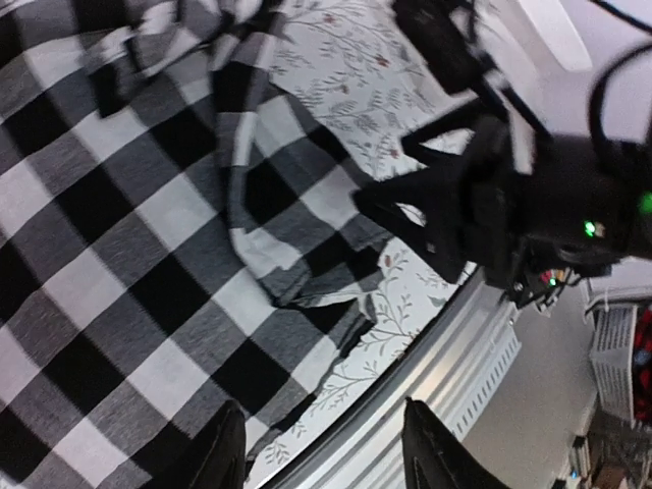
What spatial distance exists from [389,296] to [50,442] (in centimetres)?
29.0

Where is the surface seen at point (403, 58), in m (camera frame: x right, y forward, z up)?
(0.097, 0.371, 0.218)

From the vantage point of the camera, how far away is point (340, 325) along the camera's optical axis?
261 millimetres

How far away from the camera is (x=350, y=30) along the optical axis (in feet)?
1.098

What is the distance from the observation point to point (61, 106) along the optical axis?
178 millimetres

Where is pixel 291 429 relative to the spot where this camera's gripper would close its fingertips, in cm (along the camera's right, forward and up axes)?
(-2.4, 14.2, -9.1)

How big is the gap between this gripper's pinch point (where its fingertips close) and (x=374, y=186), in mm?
128

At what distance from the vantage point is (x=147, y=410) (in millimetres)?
180

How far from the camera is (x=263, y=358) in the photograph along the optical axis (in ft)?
0.750

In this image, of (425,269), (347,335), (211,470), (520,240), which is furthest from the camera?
(425,269)

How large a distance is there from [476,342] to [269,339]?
0.811ft

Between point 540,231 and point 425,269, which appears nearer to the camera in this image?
point 540,231

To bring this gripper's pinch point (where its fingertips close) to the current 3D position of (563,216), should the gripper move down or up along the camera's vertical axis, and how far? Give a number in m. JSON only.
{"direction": "up", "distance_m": 0.062}

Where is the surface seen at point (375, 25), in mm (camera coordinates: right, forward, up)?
(63, 358, 255)

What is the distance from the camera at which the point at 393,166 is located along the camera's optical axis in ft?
1.080

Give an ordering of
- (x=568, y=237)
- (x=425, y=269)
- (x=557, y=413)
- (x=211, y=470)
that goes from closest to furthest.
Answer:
(x=211, y=470) → (x=568, y=237) → (x=425, y=269) → (x=557, y=413)

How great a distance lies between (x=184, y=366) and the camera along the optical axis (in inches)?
7.89

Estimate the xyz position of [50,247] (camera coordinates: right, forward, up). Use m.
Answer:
(-0.166, 0.167, -0.004)

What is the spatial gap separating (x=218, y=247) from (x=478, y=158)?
168 millimetres

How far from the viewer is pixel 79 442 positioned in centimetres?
15.6

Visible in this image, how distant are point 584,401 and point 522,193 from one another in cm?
71.2

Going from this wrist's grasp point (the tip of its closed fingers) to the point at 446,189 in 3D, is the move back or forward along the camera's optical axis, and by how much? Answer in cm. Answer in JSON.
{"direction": "forward", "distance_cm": 4.5}

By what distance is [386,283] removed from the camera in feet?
0.989

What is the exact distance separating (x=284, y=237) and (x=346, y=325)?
3.42 inches

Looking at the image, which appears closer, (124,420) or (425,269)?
(124,420)

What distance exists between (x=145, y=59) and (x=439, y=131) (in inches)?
7.71

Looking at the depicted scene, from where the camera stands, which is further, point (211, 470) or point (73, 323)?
point (73, 323)
